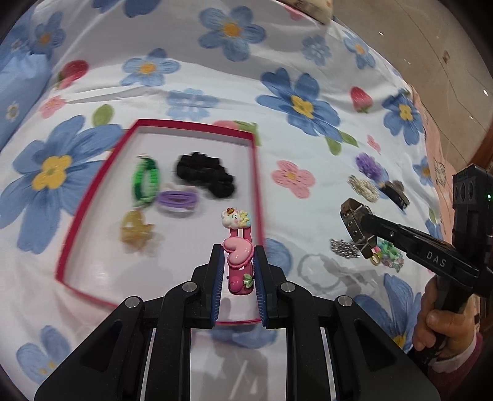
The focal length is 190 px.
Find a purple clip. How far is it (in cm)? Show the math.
Location: (177, 199)
Edges: (156, 198), (197, 200)
Size in the image = sqrt((197 - 156)^2 + (200 - 198)^2) = 41 px
Real size: about 5.0 cm
Depth = focal length * real size / size in the image = 190 * 5.0 / 41 = 23.2 cm
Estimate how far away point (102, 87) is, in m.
0.302
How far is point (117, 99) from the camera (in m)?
0.312
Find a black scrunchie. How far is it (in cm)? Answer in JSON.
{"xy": [197, 169], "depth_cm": 25.2}
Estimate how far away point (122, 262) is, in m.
0.170
